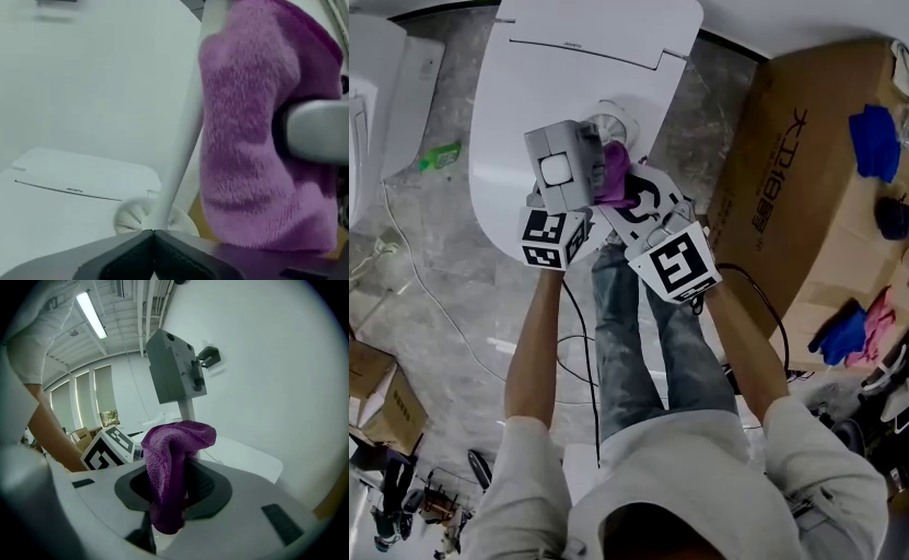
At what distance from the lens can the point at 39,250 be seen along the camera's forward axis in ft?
0.348

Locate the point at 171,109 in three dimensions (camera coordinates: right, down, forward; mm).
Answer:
(-10, -121, 564)

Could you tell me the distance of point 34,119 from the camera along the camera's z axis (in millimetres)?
371

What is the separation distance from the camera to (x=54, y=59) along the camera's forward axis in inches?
14.12

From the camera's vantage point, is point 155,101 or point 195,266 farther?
point 155,101

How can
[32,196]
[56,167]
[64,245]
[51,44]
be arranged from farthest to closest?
[51,44]
[56,167]
[32,196]
[64,245]

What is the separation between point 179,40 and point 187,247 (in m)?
0.620

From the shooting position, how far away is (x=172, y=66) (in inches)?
20.57

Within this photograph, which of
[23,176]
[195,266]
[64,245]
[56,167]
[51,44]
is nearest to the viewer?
[195,266]

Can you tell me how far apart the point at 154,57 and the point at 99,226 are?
1.759 feet

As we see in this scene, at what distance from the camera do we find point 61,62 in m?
0.371

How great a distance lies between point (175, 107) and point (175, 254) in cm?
53.7

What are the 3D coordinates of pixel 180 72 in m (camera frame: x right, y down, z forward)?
(0.025, -0.262, 0.539)

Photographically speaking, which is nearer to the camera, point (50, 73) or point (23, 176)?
point (23, 176)

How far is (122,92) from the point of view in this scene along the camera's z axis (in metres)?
0.478

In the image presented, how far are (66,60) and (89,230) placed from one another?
0.514 meters

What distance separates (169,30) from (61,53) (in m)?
0.388

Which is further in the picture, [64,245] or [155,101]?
[155,101]

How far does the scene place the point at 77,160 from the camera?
35.4cm

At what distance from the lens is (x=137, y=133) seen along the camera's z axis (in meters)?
0.536

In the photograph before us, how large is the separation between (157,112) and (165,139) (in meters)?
0.114

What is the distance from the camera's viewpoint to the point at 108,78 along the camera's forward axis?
1.474ft

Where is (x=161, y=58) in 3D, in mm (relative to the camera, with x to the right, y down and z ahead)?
(-42, -299, 500)
